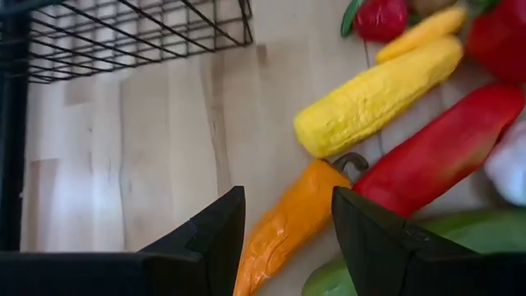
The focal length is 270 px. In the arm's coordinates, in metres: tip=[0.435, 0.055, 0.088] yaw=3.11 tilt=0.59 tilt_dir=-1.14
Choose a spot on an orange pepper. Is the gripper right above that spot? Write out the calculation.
Orange pepper: at (283, 230)
Where the gripper would land: (310, 197)
Error right in the image ≈ -0.018 m
Error up in the image ≈ -0.021 m
Image right, in the arm's axes = (cos(yaw), sin(yaw)) = (cos(3.11), sin(3.11)) = (-1.000, 0.032)
Image up, in the arm's axes = (-sin(yaw), cos(yaw)) = (-0.032, -1.000)
Move = error right · image right + error up · image up = -0.018 · (-1.000, 0.032) + (-0.021) · (-0.032, -1.000) = (0.019, 0.020) m
Target = tip + move = (0.435, 0.055) + (0.019, 0.020) = (0.454, 0.075) m
Length of the move = √(0.019² + 0.020²) = 0.028 m
Lined up (within 0.02 m)? 0.028 ≥ 0.02, so no
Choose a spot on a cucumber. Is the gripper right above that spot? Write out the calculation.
Cucumber: at (472, 231)
Where the gripper would land: (310, 197)
Error right in the image ≈ 0.088 m
Error up in the image ≈ -0.019 m
Image right, in the arm's axes = (cos(yaw), sin(yaw)) = (cos(3.11), sin(3.11)) = (-1.000, 0.032)
Image up, in the arm's axes = (-sin(yaw), cos(yaw)) = (-0.032, -1.000)
Move = error right · image right + error up · image up = 0.088 · (-1.000, 0.032) + (-0.019) · (-0.032, -1.000) = (-0.087, 0.022) m
Target = tip + move = (0.435, 0.055) + (-0.087, 0.022) = (0.348, 0.077) m
Length of the move = √((-0.087)² + 0.022²) = 0.090 m
Lined up (within 0.02 m)? 0.090 ≥ 0.02, so no
